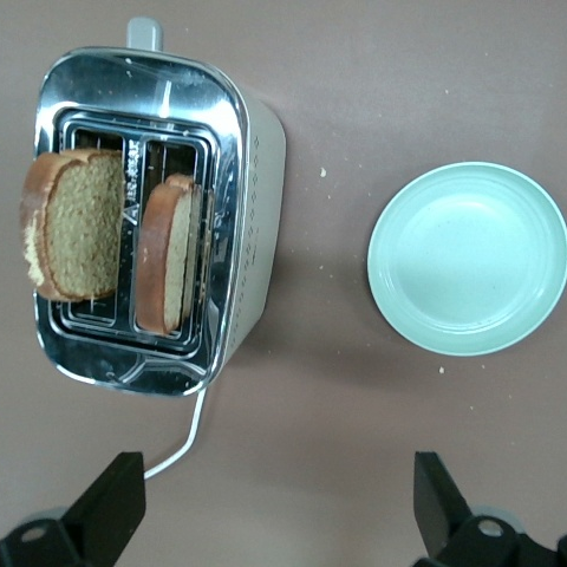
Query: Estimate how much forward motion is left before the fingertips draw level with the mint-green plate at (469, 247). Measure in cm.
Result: 31.9 centimetres
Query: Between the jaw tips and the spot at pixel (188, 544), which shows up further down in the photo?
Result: the spot at pixel (188, 544)
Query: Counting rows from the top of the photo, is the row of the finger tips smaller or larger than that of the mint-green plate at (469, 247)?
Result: larger
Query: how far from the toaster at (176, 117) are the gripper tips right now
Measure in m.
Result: 0.235 metres
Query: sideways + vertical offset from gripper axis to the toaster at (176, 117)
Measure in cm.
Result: 7.8 centimetres left, then 16.2 centimetres up
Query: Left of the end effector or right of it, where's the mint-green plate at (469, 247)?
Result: right
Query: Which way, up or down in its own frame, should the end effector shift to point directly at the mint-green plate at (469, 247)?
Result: up
